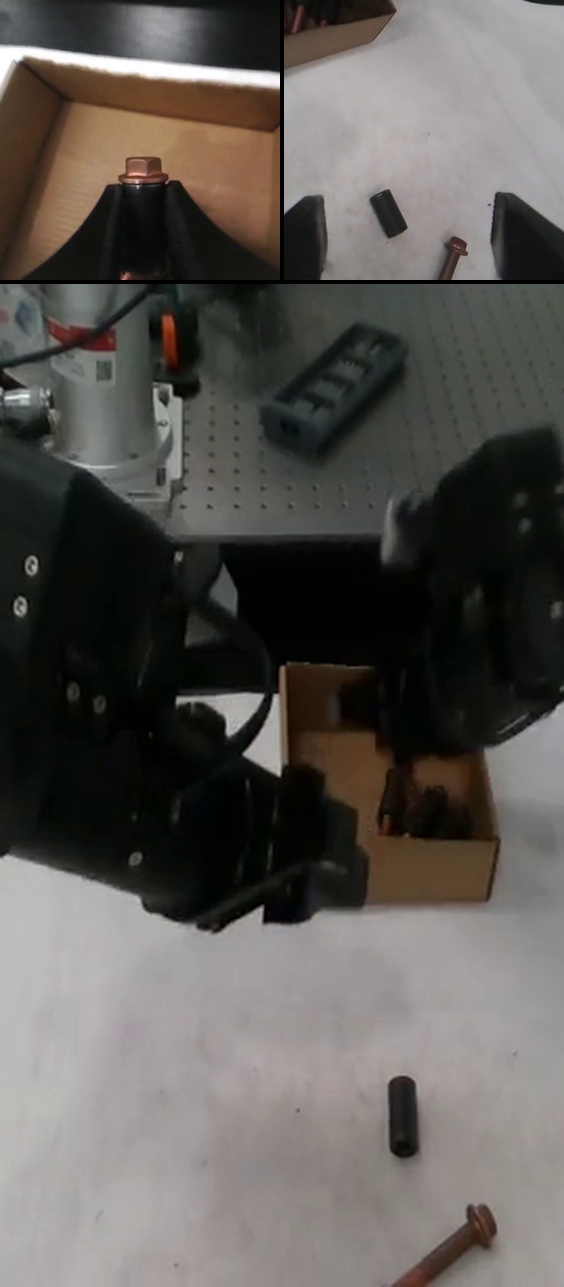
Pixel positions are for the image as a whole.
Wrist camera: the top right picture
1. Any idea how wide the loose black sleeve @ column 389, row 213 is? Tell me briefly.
Approximately 17mm.
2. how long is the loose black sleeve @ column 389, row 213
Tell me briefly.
Estimated 35mm.
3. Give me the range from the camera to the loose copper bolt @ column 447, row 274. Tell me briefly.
Its depth is about 284mm.
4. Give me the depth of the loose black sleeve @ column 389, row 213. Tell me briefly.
That's 271mm.
